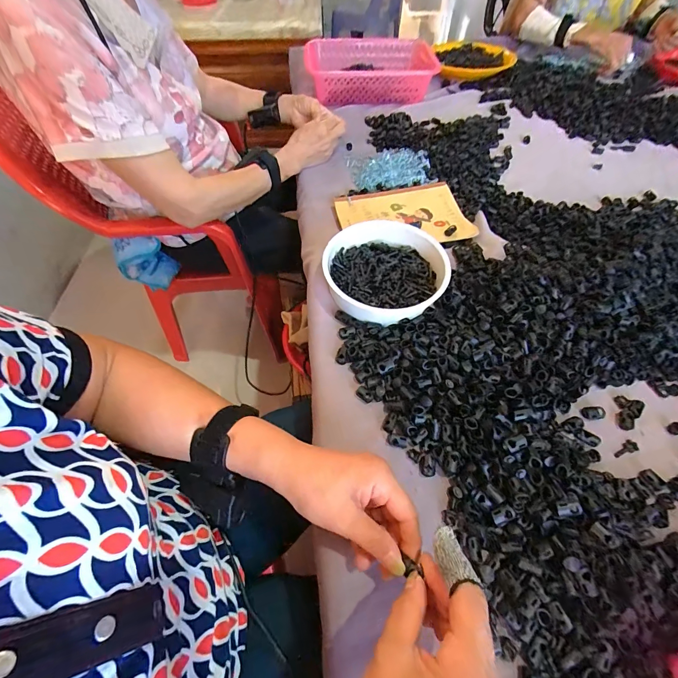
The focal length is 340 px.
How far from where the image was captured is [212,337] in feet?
4.616

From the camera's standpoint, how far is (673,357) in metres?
0.405

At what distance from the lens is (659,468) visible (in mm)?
345

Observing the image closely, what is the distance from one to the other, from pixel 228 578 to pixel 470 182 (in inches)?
27.32

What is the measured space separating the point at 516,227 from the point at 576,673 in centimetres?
54.9

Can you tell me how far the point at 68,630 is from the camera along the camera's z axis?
0.170m

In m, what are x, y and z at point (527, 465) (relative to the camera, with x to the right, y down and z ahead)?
(0.175, 0.118, 0.313)

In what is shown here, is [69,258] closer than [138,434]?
No

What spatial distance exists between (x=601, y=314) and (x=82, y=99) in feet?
2.242

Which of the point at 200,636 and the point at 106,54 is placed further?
the point at 106,54

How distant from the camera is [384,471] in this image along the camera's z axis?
0.892ft

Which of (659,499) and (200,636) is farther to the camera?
(659,499)

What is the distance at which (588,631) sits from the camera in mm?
259

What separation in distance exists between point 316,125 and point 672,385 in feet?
2.218

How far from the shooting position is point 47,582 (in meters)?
0.172

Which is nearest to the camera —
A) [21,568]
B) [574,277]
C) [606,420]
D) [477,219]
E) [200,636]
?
[21,568]

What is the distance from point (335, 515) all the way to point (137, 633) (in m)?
0.135

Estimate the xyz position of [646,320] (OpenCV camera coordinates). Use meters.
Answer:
(0.365, -0.021, 0.399)

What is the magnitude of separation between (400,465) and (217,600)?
202 millimetres

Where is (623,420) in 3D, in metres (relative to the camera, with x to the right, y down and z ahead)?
(0.316, 0.091, 0.374)

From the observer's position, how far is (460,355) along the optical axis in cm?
38.0

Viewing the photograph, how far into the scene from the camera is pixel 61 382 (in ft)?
0.818

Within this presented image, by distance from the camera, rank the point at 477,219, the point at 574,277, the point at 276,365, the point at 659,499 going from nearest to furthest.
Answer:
1. the point at 659,499
2. the point at 574,277
3. the point at 477,219
4. the point at 276,365
